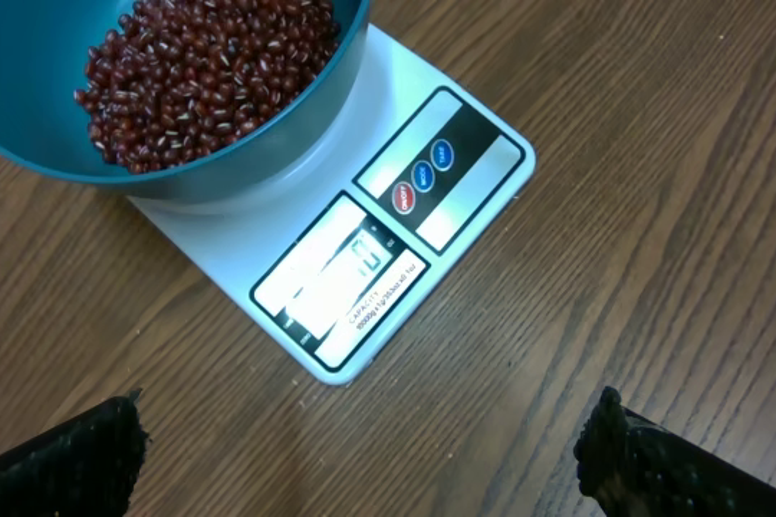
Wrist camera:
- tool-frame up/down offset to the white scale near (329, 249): Down 2.0 cm
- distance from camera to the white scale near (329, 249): 22.1 cm
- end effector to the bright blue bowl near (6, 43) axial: 14.2 cm
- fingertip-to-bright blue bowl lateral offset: Left 15.2 cm
